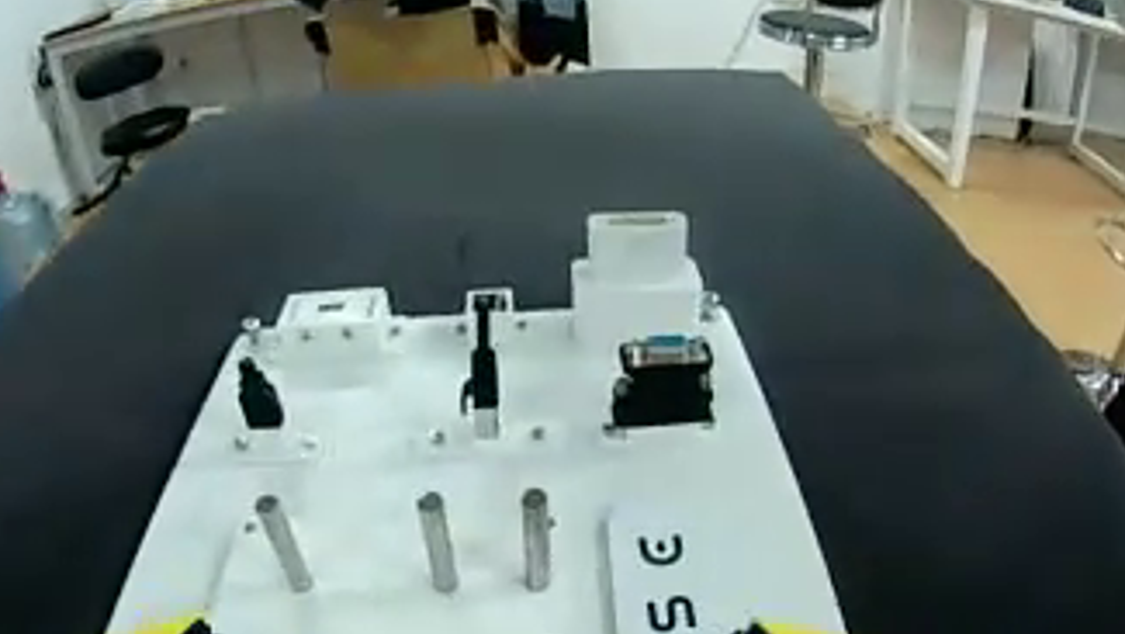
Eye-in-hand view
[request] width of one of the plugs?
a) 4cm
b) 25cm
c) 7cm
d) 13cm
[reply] a
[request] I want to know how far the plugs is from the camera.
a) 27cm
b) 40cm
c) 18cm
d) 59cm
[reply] a
